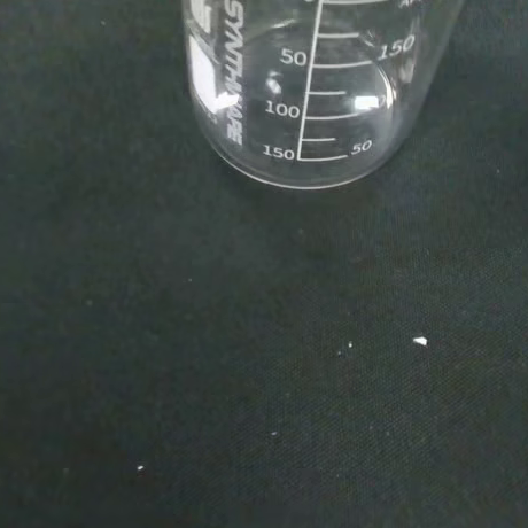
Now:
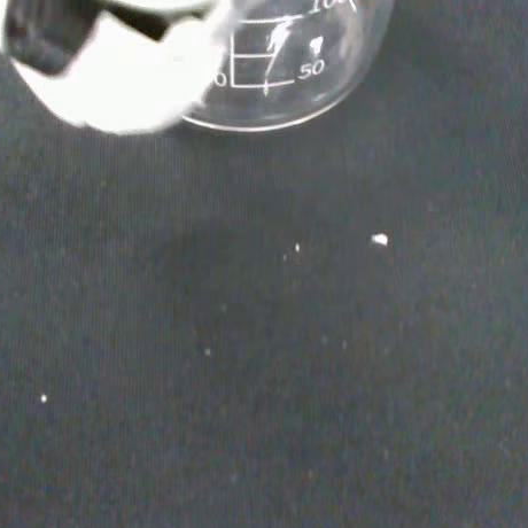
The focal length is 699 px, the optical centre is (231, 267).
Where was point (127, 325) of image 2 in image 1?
[208, 406]
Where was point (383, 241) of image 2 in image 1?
[423, 342]
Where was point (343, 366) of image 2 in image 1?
[387, 451]
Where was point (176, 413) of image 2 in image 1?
[247, 485]
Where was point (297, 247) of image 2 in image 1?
[350, 344]
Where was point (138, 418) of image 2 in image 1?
[216, 487]
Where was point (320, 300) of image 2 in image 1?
[369, 391]
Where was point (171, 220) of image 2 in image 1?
[245, 316]
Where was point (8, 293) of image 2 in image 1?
[111, 374]
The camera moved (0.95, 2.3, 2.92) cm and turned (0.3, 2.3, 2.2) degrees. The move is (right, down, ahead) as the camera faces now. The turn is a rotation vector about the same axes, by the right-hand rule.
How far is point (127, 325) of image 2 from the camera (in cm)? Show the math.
Match in image 1: (208, 406)
Lens distortion: small
Without the rotation = (208, 406) rotated by (-0.3, -2.3, -2.2) degrees = (185, 411)
Shift in y = 411 - 325 = 86 px
Pixels from centre = 411 - 267 = 144 px
Depth = (focal length * move down - pixels from centre * move ahead) / shift = (699 * 2.3 - 144 * 2.92) / 86 = (1607.7 - 420.48) / 86 = 1187.22 / 86 = 13.8 cm
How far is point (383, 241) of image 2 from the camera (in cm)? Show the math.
Match in image 1: (423, 342)
Lens distortion: small
Without the rotation = (423, 342) rotated by (-0.3, -2.3, -2.2) degrees = (396, 338)
Shift in y = 338 - 241 = 97 px
Pixels from centre = 338 - 267 = 71 px
Depth = (focal length * move down - pixels from centre * move ahead) / shift = (699 * 2.3 - 71 * 2.92) / 97 = (1607.7 - 207.32) / 97 = 1400.38 / 97 = 14.4 cm
